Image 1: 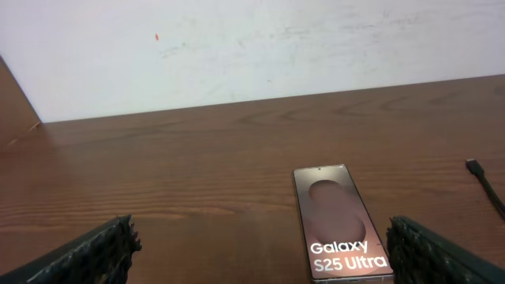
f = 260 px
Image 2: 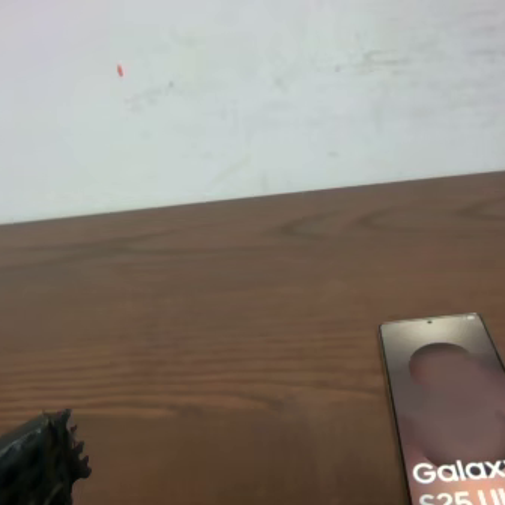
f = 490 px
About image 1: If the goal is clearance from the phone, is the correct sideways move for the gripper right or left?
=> left
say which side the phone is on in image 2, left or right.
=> right
